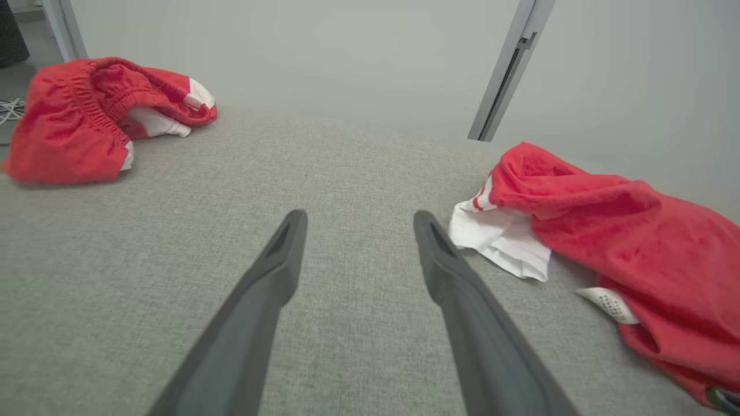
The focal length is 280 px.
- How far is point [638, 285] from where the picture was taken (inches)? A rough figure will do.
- approximately 7 in
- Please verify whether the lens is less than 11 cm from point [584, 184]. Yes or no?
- no
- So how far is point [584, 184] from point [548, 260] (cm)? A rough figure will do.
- approximately 7 cm
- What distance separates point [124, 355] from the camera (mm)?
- approximately 136 mm
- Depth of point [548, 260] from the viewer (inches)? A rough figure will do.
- approximately 9 in
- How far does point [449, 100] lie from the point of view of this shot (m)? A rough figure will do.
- approximately 0.68 m
